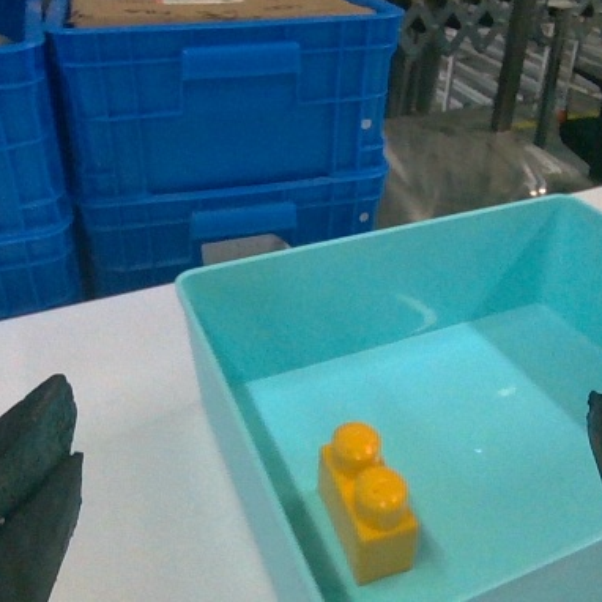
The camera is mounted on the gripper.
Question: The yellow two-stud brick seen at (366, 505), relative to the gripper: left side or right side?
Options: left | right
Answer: right

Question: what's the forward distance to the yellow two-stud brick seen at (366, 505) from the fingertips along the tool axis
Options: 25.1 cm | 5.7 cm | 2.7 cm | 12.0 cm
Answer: 12.0 cm

